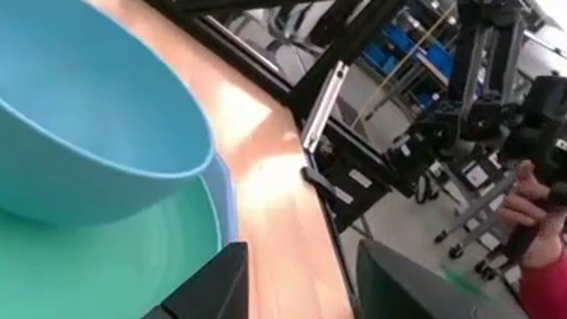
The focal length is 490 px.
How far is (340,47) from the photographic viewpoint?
734 mm

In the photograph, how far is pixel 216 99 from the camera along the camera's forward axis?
586 mm

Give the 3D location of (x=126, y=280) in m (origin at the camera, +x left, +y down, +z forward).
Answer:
(0.084, 0.065, 0.256)

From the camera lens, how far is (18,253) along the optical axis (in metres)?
0.223

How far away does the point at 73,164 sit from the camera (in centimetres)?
18.2

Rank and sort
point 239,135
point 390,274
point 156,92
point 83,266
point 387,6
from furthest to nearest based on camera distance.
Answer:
point 387,6
point 239,135
point 156,92
point 83,266
point 390,274

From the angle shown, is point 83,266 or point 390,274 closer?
point 390,274

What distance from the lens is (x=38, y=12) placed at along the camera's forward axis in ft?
0.870

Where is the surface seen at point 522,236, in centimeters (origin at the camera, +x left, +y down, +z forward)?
(-27.0, 8.8, 56.9)

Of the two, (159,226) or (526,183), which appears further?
(526,183)

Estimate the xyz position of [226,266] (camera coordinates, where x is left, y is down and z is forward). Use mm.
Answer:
(11, 20, 90)

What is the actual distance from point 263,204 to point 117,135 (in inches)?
7.52

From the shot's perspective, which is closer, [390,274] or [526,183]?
[390,274]

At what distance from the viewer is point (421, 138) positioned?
857 millimetres

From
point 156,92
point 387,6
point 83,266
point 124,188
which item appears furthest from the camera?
point 387,6

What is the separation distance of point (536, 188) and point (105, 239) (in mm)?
472

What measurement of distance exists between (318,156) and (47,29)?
0.582 metres

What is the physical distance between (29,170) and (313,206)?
0.390 metres

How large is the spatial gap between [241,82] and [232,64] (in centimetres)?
4.5

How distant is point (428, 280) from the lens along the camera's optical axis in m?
0.084

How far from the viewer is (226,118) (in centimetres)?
55.5

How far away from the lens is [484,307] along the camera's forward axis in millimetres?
73

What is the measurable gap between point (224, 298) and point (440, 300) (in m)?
0.033
